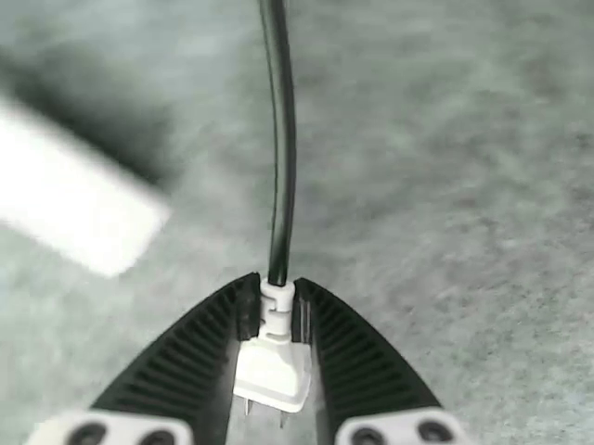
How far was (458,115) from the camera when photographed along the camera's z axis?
116mm

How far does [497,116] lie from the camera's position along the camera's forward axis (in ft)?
0.382

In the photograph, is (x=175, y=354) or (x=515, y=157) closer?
(x=175, y=354)

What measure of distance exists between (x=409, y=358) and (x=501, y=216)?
6.8 centimetres

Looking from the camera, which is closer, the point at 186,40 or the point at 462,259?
the point at 186,40

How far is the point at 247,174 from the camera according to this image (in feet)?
0.417

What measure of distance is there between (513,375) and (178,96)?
0.536 feet

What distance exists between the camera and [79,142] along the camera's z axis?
0.124 m

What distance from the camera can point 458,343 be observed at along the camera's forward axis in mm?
162

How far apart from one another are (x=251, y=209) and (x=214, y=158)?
2.0 cm

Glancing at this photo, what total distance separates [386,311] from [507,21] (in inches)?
3.86

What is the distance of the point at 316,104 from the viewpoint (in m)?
0.115

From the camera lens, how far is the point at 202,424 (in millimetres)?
78

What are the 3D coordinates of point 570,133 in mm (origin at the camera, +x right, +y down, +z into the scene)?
(78, -24, 118)

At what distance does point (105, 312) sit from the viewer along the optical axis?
0.523 ft

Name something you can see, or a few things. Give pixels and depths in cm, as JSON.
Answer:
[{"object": "blurred white block", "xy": [75, 213], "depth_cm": 10.4}, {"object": "white plug", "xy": [271, 366], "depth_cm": 13.0}]

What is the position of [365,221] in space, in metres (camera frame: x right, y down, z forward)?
(0.023, 0.001, 0.135)

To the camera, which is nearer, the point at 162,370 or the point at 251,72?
the point at 162,370
